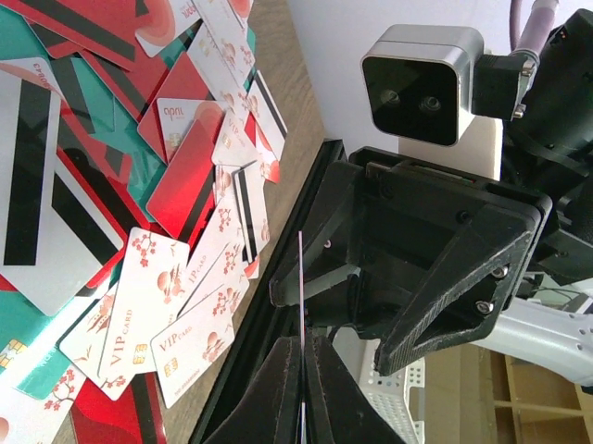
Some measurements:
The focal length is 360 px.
Prompt: To get rid of the white card near (149, 295) with a single half-width crop, which side should I cut away, left or right?
1) left
2) right
Response: 1

Prompt: Which side of the image centre has room free of the white card near (149, 295), right or left?
1) left
2) right
Response: 2

Prompt: If something struck the red card near (183, 83) on its right as seen in the photo, would the red card near (183, 83) move toward the middle or the edge of the frame?
1) the edge
2) the middle
Response: 1

